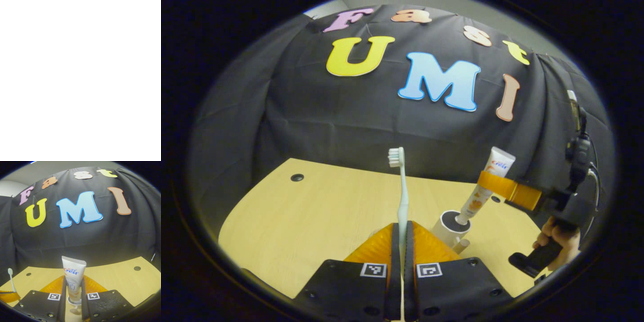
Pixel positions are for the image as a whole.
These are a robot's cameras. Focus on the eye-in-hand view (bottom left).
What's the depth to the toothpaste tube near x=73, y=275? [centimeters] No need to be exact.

10 cm.

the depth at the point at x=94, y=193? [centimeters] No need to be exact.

49 cm.

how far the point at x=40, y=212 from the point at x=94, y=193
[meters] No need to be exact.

0.58 m.

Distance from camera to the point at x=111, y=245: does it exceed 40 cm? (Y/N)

Y.

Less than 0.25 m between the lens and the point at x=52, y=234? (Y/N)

N.

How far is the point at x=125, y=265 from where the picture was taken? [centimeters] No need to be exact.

41 cm.

